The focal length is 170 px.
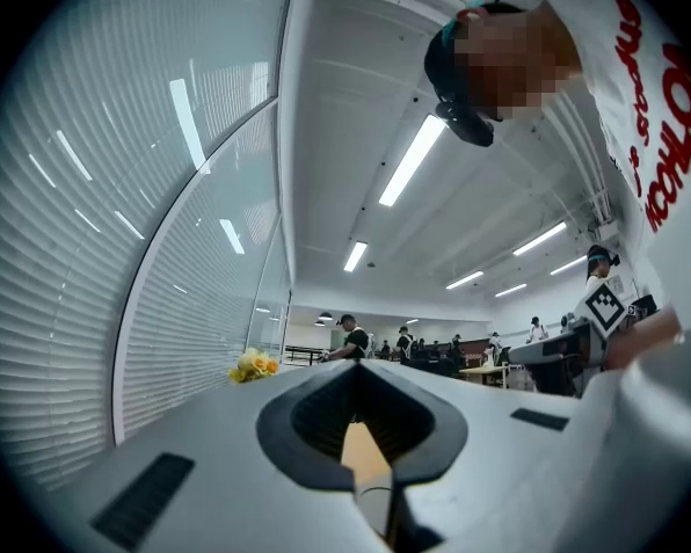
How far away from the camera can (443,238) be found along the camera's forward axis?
12.703 feet

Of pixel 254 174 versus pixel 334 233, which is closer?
pixel 254 174

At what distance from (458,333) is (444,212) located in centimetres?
455.9

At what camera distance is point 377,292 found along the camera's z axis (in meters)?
5.234

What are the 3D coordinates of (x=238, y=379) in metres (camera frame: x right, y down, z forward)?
(-0.323, 0.307, 0.438)

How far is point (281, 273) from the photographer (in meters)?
2.404

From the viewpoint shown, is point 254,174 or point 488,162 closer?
point 254,174

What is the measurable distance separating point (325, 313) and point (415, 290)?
9.862 feet

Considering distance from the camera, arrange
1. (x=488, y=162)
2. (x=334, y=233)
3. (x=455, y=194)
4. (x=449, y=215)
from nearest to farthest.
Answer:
(x=488, y=162) → (x=455, y=194) → (x=449, y=215) → (x=334, y=233)

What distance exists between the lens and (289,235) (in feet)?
7.979

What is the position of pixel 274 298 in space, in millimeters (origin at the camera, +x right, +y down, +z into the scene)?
(-906, 279, 2140)

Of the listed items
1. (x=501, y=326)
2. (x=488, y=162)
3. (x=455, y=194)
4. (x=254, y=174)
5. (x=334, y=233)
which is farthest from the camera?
(x=501, y=326)

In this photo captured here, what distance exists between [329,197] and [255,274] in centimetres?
236.5

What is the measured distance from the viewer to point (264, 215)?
127.6cm

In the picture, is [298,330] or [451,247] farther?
[298,330]

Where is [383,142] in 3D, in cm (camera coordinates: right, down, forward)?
(50.9, -190.0, 207.5)

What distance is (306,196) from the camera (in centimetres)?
308.6

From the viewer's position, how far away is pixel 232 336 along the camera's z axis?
941mm

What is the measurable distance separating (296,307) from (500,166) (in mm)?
5714

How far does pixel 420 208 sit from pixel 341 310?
3.316 meters

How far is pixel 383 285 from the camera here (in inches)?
209.84

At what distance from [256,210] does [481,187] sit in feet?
11.664

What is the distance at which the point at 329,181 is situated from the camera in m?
2.771
